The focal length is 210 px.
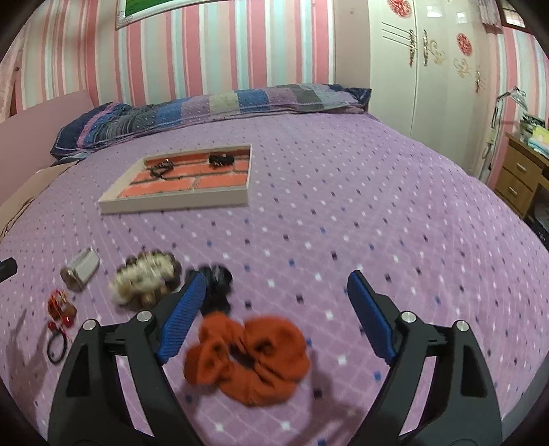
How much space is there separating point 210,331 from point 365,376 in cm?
13.3

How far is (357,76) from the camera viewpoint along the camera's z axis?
1137mm

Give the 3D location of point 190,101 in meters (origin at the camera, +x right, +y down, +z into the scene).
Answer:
(-0.480, -0.679, 1.025)

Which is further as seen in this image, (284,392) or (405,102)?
(405,102)

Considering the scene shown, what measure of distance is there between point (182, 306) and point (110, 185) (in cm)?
60.4

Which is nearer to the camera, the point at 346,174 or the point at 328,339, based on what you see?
the point at 328,339

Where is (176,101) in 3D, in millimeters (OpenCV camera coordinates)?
(-678, -823, 1210)

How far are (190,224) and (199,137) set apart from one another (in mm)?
590

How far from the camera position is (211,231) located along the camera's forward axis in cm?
30.6

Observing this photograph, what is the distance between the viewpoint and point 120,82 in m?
1.212

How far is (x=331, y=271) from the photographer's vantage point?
23.0 centimetres

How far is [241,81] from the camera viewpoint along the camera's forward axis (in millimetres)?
1453

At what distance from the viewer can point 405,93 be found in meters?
1.049

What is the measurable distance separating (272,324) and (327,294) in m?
0.097

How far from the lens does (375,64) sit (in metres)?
0.945

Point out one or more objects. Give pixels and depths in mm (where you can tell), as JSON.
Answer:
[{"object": "orange scrunchie", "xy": [247, 355]}, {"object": "white wardrobe", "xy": [421, 69], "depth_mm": 920}]

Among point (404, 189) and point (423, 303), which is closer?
point (423, 303)

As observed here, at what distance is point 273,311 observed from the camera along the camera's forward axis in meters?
0.195
